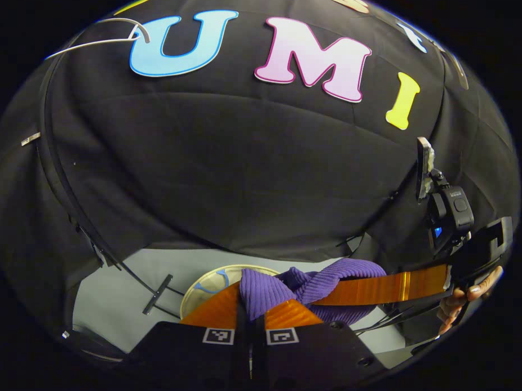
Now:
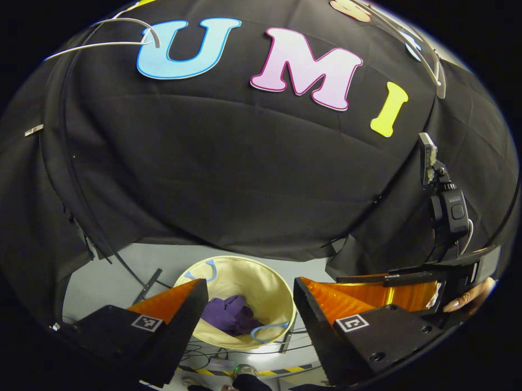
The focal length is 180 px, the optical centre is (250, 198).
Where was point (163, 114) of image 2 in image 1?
[162, 113]
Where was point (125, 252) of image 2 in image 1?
[134, 258]
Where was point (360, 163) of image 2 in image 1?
[376, 158]
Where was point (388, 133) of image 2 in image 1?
[403, 126]
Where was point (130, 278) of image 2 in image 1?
[139, 284]
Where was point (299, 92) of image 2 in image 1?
[308, 83]
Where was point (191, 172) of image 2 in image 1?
[197, 174]
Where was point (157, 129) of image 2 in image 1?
[157, 130]
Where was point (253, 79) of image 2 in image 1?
[258, 71]
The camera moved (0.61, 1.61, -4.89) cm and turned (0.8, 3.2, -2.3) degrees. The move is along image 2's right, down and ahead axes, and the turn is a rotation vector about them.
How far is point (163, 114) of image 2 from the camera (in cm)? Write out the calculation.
Match in image 1: (162, 113)
Lens distortion: too large to triangulate
Estimated depth ≈ 48.2 cm
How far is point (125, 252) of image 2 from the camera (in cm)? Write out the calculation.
Match in image 1: (134, 258)
Lens distortion: too large to triangulate
Estimated depth ≈ 94.4 cm
